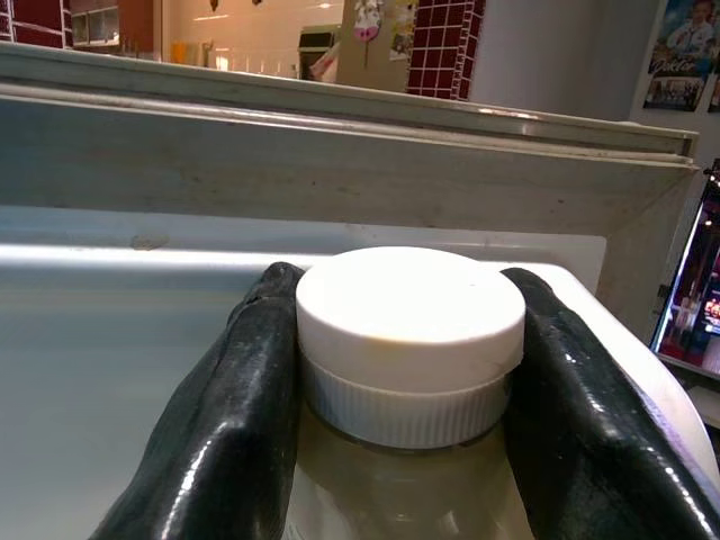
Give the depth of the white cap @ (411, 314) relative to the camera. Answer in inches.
2.6 inches
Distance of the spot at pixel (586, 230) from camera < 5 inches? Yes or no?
no
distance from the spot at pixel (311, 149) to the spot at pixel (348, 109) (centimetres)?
2.0 centimetres
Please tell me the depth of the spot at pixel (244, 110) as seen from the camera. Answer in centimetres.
12.9 centimetres
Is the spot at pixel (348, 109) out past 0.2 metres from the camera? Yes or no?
no
